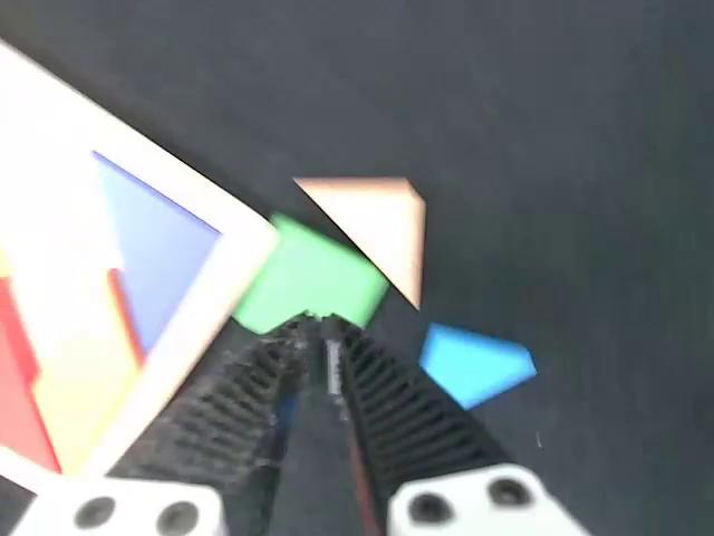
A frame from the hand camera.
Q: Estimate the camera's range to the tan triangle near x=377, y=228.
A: About 15.9 cm.
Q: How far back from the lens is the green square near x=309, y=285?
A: About 16.0 cm.
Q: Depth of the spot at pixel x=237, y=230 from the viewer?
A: About 15.6 cm.
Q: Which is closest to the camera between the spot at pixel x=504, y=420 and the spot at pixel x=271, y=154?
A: The spot at pixel x=271, y=154.
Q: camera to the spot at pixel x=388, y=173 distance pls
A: About 15.9 cm.
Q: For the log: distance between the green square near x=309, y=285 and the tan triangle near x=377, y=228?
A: About 2.8 cm.
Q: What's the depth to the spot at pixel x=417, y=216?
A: About 16.3 cm.
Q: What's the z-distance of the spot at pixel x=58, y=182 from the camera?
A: About 15.2 cm.
